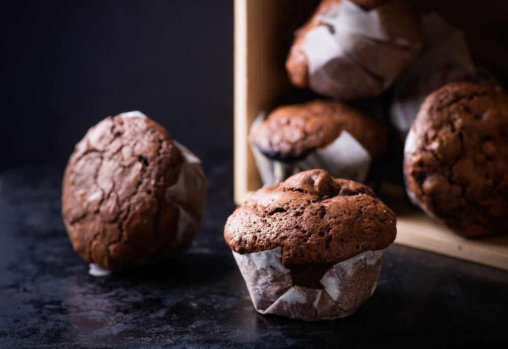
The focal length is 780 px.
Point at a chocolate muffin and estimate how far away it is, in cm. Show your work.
Position in the image: (311, 245)
Edges: (236, 259), (394, 229)
Apparent span = √((394 - 236)² + (259 - 229)²) = 161 px
True span ≈ 7.2 cm
Distance = focal length · true span / apparent span = 780 · 7.2 / 161 = 34.9 cm
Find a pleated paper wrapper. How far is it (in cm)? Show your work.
Position in the image: (309, 300)
Edges: (246, 283), (376, 285)
Apparent span = √((376 - 246)² + (285 - 283)²) = 130 px
True span ≈ 5.8 cm
Distance = focal length · true span / apparent span = 780 · 5.8 / 130 = 34.8 cm
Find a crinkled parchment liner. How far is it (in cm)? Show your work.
Position in the image: (181, 199)
Edges: (157, 262), (195, 155)
Apparent span = √((195 - 157)² + (262 - 155)²) = 114 px
True span ≈ 6.1 cm
Distance = focal length · true span / apparent span = 780 · 6.1 / 114 = 41.7 cm
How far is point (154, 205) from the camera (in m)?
0.399
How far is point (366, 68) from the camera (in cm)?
47.3
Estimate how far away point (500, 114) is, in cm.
42.7
